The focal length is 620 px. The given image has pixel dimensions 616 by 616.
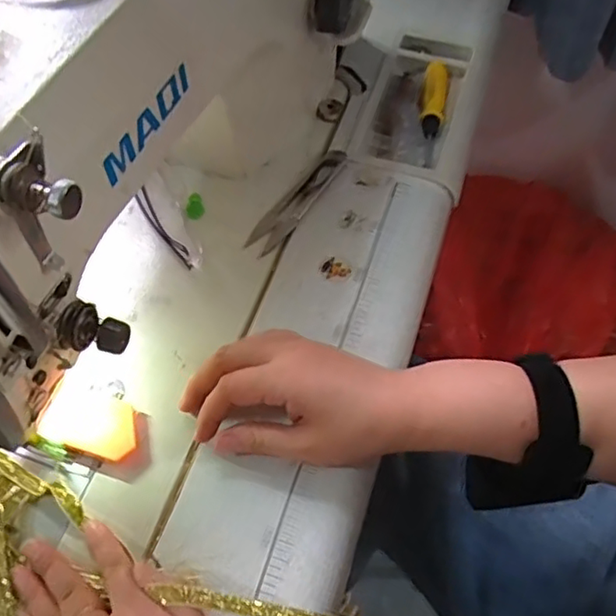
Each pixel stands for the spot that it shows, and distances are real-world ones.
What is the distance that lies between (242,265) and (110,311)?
4.09 inches

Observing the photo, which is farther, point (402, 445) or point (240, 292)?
point (240, 292)

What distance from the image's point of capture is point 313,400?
35.0 centimetres

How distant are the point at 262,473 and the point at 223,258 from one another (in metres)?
0.173

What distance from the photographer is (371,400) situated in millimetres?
354

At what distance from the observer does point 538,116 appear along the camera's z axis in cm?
111.4

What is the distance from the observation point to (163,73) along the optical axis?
31.1 centimetres

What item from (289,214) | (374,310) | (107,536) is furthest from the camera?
(289,214)

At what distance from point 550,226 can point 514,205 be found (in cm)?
7.4

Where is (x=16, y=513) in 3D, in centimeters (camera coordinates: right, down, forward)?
(-17.8, 12.6, 36.0)

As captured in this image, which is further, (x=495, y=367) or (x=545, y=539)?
(x=545, y=539)

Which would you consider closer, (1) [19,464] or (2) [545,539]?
(1) [19,464]

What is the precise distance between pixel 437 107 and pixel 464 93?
4.3cm

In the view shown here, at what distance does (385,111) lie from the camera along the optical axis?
0.575 m

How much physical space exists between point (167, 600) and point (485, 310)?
2.509ft

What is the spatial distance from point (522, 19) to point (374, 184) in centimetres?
55.1

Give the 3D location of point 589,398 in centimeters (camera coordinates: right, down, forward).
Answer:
(16.1, 5.3, 36.1)

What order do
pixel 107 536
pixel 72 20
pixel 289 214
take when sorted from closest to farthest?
pixel 72 20, pixel 107 536, pixel 289 214

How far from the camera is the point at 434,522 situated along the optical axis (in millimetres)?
513

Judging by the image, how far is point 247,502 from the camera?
1.212ft

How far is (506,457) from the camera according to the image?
36.1 centimetres

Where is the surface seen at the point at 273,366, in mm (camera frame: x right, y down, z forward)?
(-20, 34, 359)

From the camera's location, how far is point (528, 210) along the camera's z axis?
44.23 inches
